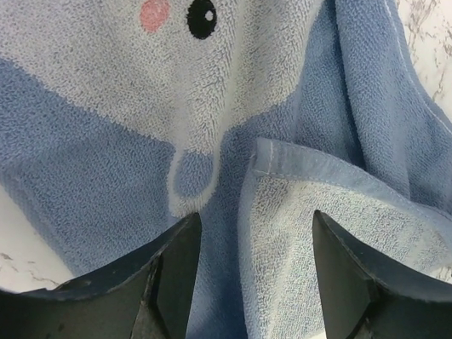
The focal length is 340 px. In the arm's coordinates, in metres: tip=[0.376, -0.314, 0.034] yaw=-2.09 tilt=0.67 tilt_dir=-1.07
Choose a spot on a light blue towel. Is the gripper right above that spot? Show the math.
Light blue towel: at (256, 100)
Where the gripper would land: (246, 210)
Error right in the image ≈ 0.009 m
Error up in the image ≈ 0.050 m
Image right, in the arm's axes = (cos(yaw), sin(yaw)) = (cos(-2.09), sin(-2.09)) = (-0.496, -0.868)
Image up, in the arm's axes = (-sin(yaw), cos(yaw)) = (0.868, -0.496)
Move = error right × image right + error up × image up = 0.009 × (-0.496, -0.868) + 0.050 × (0.868, -0.496) = (0.039, -0.033) m
Target = tip + move = (0.376, -0.314) + (0.039, -0.033) = (0.415, -0.347) m
Length of the move = √(0.039² + (-0.033)²) = 0.051 m
Lined up (within 0.02 m)? 0.051 ≥ 0.02, so no
